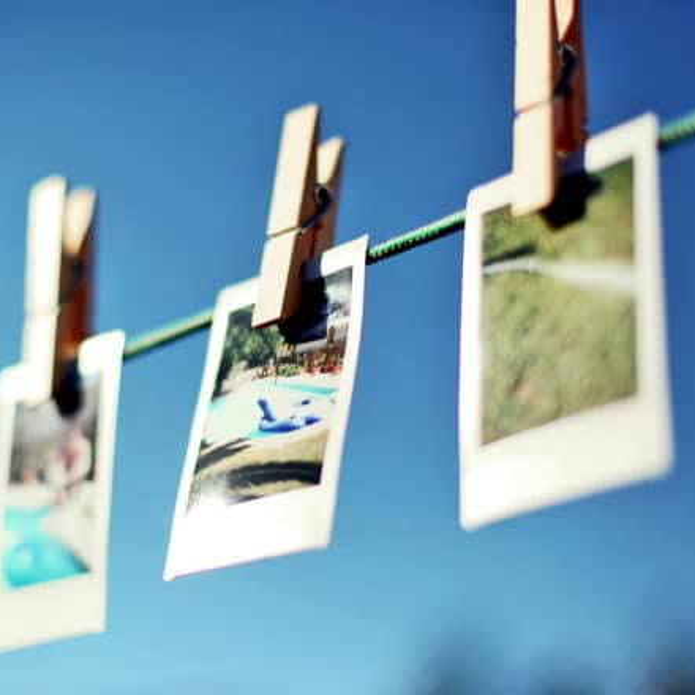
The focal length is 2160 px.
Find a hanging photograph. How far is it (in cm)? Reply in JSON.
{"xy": [564, 337], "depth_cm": 51.3}
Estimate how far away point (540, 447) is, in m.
0.504
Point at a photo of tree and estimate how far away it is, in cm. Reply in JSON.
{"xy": [275, 398], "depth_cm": 59.0}
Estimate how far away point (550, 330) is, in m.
0.517
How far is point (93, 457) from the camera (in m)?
0.656
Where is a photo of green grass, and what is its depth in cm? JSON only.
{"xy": [559, 311], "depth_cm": 51.7}
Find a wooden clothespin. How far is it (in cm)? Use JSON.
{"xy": [297, 212], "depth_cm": 60.2}
